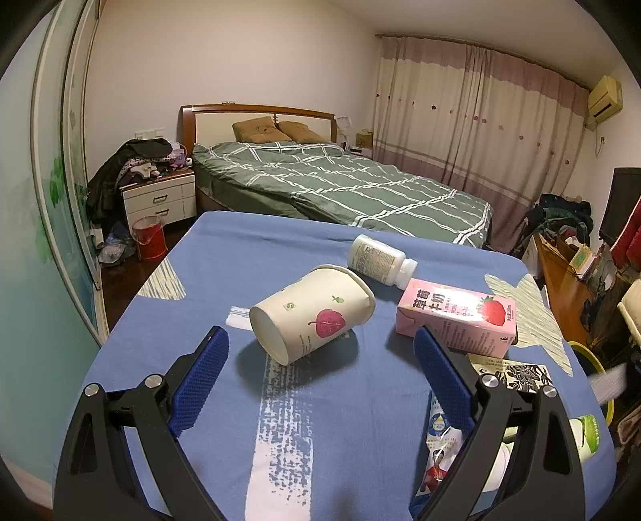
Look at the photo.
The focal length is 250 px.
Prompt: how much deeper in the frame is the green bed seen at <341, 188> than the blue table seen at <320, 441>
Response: Estimated 1.18 m.

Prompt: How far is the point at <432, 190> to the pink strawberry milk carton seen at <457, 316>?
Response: It comes to 1.80 m.

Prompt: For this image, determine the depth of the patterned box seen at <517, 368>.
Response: 0.17 m from the camera.

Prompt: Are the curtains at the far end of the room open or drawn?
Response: The curtains are drawn shut.

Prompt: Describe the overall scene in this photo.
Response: A robot gripper with two dark jaws and blue pads reaches over a table with a blue cloth, which holds a paper cup, a white bottle, a pink carton and some packages. Behind it is a bedroom with a green-covered bed, a white nightstand piled with clothes and long pale curtains. The right side of the room is cluttered with clothes and other belongings.

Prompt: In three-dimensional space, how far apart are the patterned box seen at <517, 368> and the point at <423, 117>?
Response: Close to 3.34 m.

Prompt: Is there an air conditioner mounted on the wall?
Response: Yes, on the right wall.

